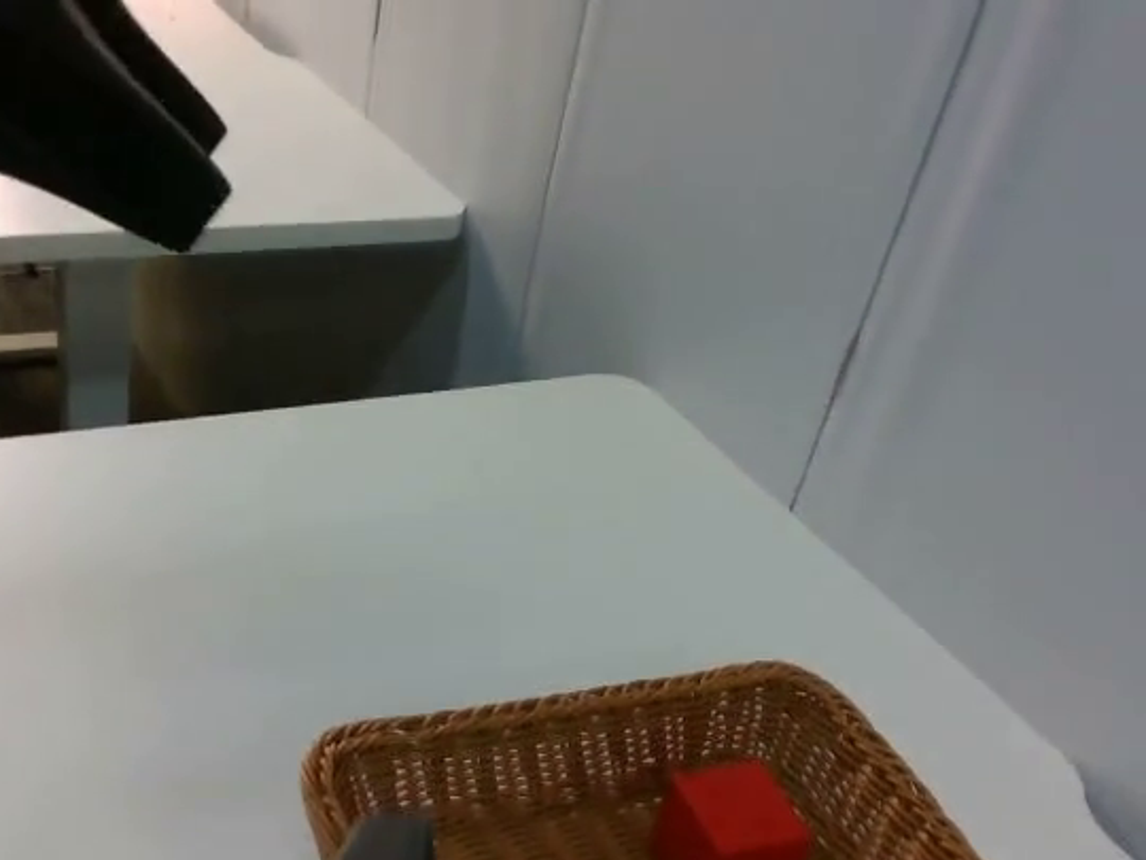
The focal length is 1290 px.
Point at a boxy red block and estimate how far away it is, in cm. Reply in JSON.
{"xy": [728, 839], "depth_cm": 58.3}
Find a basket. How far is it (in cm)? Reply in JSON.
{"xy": [540, 790], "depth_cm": 64.8}
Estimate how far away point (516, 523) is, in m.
0.880
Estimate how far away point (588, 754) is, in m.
0.653
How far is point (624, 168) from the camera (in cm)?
104.9
